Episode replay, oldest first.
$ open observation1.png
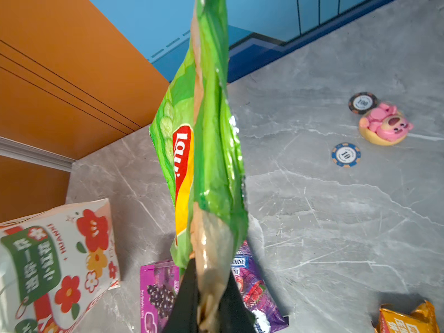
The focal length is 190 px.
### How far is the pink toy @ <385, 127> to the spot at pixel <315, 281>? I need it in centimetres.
24.5

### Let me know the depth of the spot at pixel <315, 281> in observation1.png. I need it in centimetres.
31.2

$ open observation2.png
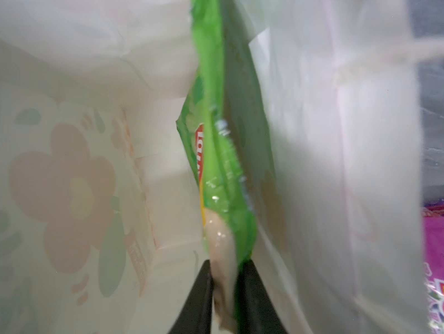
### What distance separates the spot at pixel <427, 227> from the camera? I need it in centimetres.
14.0

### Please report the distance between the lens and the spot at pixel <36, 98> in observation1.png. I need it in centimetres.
45.9

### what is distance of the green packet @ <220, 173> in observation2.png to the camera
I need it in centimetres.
7.2

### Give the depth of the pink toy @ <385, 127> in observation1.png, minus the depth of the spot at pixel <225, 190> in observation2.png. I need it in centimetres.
22.4

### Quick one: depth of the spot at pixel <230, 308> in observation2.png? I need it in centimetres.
7.4

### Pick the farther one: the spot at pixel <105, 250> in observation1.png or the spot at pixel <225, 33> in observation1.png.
spot at pixel <105, 250> in observation1.png

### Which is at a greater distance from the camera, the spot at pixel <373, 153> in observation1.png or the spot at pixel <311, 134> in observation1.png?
spot at pixel <311, 134> in observation1.png

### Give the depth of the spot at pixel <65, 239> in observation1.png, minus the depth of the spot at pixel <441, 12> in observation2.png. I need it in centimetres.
7.4

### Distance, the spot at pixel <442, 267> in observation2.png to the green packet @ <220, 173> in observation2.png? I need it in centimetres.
18.1

